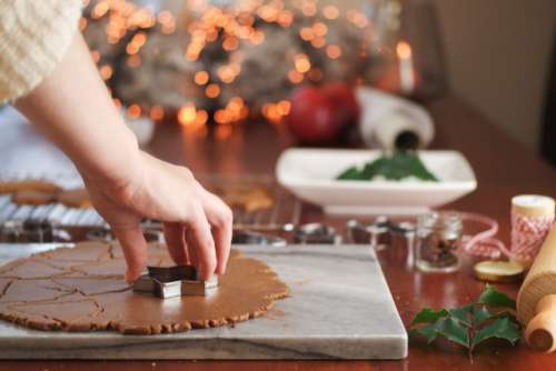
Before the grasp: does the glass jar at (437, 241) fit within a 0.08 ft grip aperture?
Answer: No.
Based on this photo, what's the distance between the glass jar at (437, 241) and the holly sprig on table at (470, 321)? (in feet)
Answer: About 0.6 ft.
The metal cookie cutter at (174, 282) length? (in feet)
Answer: About 0.2 ft.
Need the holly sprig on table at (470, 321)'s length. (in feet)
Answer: About 0.3 ft.
